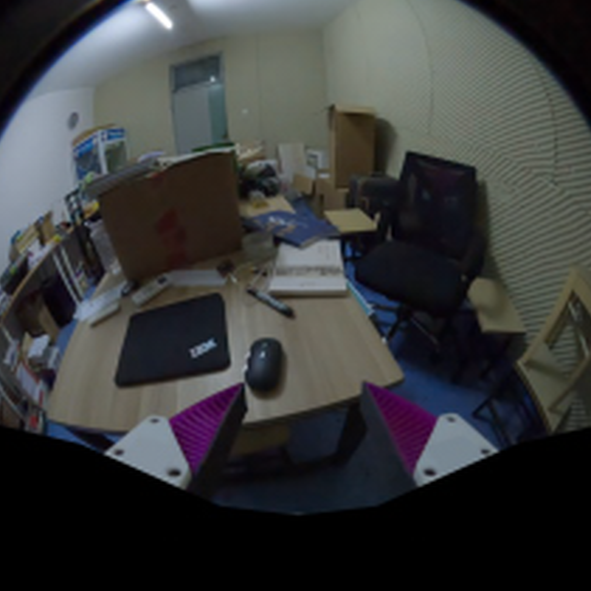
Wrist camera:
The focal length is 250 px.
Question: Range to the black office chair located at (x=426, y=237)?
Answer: 118.3 centimeters.

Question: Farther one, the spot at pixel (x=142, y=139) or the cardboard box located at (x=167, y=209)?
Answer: The spot at pixel (x=142, y=139).

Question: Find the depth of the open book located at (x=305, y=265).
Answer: 60.9 centimeters.

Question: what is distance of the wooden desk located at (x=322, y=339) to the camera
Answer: 44.2 centimeters.

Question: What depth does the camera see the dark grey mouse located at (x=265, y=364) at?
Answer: 36.5 centimeters.

